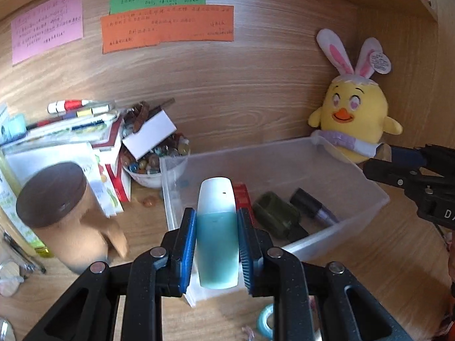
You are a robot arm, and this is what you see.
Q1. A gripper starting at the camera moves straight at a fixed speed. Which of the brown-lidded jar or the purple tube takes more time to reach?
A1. The purple tube

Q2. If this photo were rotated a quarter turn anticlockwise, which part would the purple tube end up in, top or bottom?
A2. Top

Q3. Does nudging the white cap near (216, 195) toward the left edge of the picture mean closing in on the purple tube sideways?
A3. No

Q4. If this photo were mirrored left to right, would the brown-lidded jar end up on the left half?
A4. No

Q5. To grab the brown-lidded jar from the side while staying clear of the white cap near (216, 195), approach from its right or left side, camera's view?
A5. Left

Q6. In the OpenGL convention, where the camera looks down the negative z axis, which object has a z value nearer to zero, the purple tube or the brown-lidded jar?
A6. The brown-lidded jar

